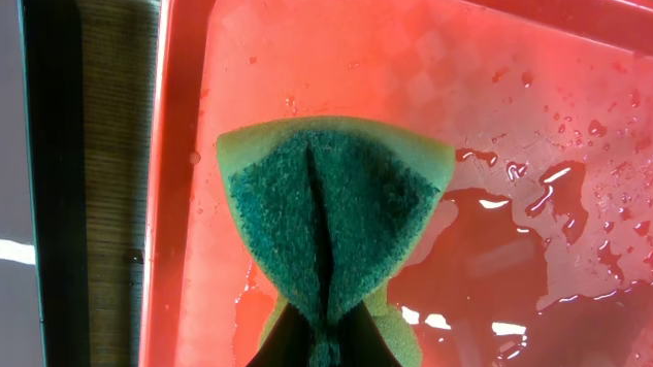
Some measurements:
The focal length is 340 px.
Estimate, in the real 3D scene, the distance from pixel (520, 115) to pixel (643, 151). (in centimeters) 7.4 cm
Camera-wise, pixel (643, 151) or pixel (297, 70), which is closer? Pixel (297, 70)
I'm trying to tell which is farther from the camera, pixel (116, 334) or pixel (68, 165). Pixel (116, 334)
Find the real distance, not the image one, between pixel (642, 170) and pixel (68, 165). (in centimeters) 27.9 cm
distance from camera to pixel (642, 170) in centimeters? 17.4 cm
